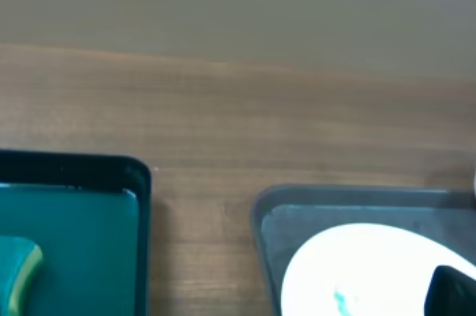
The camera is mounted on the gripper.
Q1. Is the tray @ (67, 200) leftwards compared to the claw?
A1. Yes

Q2. Which way must you shift to be aligned with the green-and-yellow sponge @ (4, 258): left or right?
A2. Left

Q3. How far forward until the jaws are level with the green-and-yellow sponge @ (4, 258), in inches?
A3. 6.1 in

